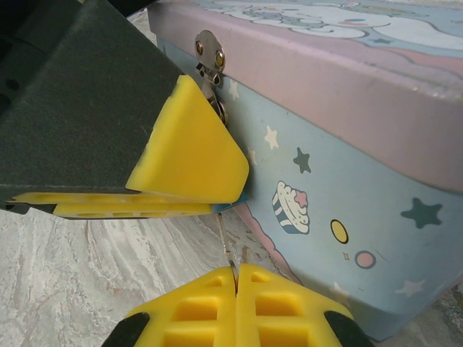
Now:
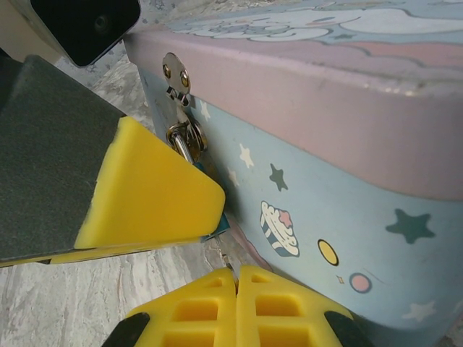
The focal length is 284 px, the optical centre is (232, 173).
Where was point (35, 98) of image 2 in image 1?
moved
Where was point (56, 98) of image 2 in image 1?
moved
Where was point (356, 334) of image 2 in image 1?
on the gripper
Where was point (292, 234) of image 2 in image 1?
moved
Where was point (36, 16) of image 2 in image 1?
out of view
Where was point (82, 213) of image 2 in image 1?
moved
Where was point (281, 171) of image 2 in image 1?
moved
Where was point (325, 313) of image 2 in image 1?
on the gripper
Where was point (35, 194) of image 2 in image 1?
moved
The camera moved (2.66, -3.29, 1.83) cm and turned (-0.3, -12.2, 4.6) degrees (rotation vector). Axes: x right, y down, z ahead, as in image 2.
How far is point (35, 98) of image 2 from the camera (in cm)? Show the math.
Same point in image 1: it moved, so can't triangulate
Depth by eye ~ 6.0 cm
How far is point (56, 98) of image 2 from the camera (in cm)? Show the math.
Same point in image 1: it moved, so can't triangulate
Depth by eye ~ 6.3 cm
